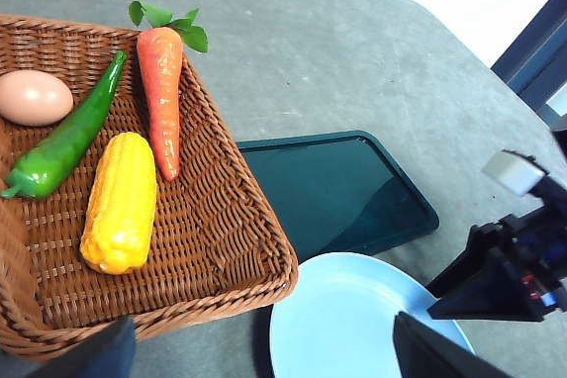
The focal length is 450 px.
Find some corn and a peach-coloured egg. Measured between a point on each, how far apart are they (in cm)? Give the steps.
Corn: at (121, 210), depth ≈ 30.1 cm
Peach-coloured egg: at (28, 96), depth ≈ 35.0 cm
Offset across the image ≈ 12.5 cm
Depth offset = 35.0 − 30.1 = 4.9 cm
Distance = √(offset across the image² + depth offset²) = √(12.5² + 4.9²) = 13.4 cm
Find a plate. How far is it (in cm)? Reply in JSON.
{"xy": [333, 360], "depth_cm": 36.4}
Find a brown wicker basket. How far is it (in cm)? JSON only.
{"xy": [222, 257], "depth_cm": 35.9}
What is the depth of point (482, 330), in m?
0.461
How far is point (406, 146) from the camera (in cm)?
63.1
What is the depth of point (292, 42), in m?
0.690
